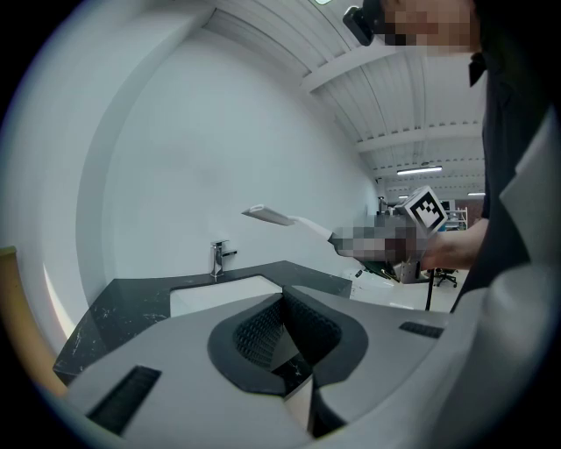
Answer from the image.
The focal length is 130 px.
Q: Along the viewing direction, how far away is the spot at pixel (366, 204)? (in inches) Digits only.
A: 85.7
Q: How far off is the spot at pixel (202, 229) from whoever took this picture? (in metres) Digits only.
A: 0.576
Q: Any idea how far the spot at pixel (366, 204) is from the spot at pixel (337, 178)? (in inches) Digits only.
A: 48.3
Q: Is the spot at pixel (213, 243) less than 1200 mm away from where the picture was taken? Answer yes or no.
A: Yes.
